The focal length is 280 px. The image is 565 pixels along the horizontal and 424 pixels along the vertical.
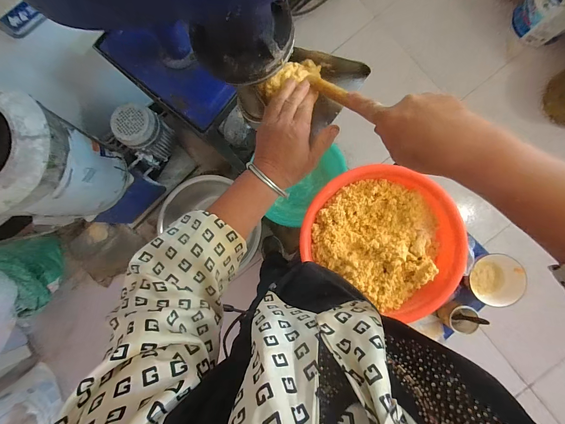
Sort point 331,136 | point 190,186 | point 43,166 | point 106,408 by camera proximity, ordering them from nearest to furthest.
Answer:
point 106,408 → point 331,136 → point 43,166 → point 190,186

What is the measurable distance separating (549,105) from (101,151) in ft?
6.87

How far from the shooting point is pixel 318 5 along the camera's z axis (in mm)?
1563

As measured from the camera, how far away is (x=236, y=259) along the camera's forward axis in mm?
369

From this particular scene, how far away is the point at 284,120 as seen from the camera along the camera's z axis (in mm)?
353

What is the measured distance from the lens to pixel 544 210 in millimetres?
222

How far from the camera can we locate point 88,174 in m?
0.93

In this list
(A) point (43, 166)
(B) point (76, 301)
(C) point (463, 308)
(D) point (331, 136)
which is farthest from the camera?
(B) point (76, 301)

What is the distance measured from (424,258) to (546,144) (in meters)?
1.31

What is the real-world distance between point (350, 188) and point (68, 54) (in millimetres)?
1021

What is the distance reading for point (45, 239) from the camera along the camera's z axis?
1392 millimetres

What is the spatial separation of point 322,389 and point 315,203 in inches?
24.00

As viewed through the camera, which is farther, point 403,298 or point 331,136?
point 403,298

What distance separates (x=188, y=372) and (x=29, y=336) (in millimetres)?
1985

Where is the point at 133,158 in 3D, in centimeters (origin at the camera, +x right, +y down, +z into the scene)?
(-64.0, -23.1, 118.1)

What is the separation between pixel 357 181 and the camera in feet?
2.67

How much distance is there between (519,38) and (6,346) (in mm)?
3108

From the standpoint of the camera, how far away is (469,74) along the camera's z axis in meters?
1.51

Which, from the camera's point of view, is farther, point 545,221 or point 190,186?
point 190,186

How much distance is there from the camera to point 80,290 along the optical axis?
158.3 centimetres

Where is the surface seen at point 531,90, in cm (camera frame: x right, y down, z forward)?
(132.6, -64.9, 146.5)

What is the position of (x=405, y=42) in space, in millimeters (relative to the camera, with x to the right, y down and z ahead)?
(728, -1005, 1628)

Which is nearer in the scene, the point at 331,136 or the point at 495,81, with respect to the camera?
the point at 331,136
